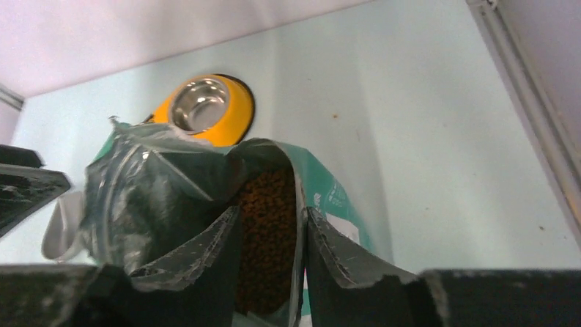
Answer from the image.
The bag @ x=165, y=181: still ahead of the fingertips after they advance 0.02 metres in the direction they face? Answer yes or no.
Yes
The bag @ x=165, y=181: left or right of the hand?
Left
